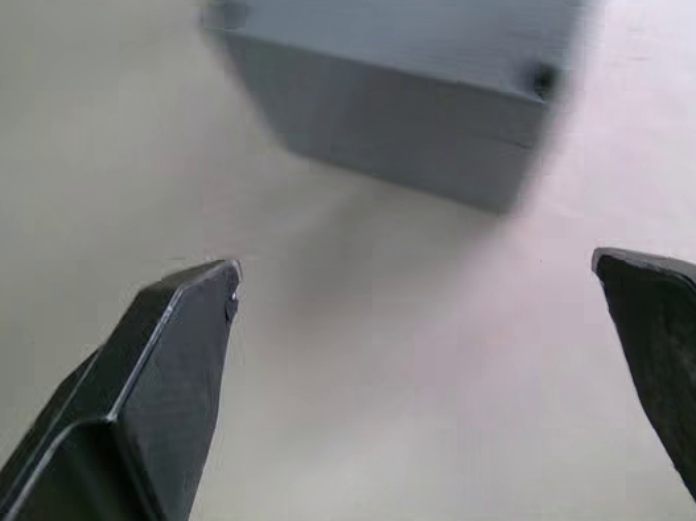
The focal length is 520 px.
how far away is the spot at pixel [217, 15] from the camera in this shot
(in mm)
107 millimetres
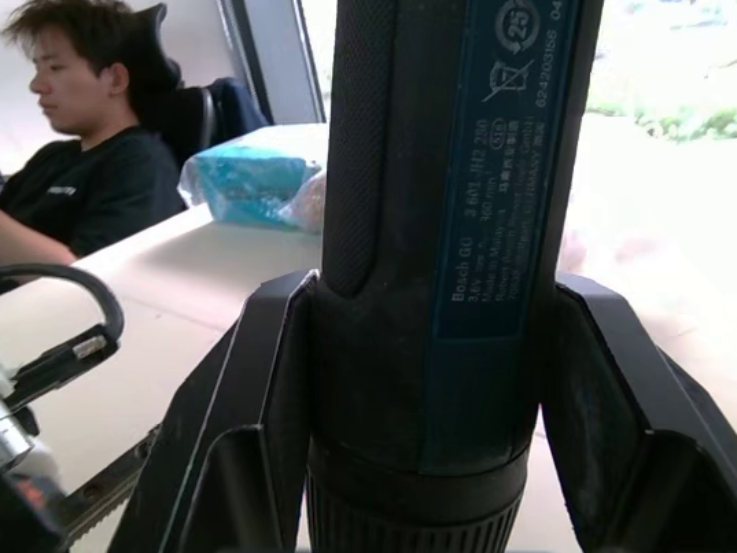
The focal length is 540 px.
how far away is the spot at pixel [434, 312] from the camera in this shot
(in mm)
71 millimetres
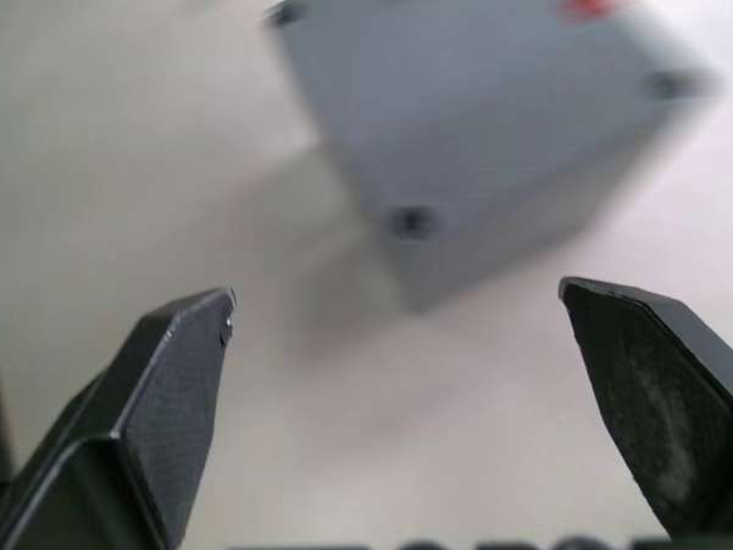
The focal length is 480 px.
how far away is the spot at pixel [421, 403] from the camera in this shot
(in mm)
135 millimetres
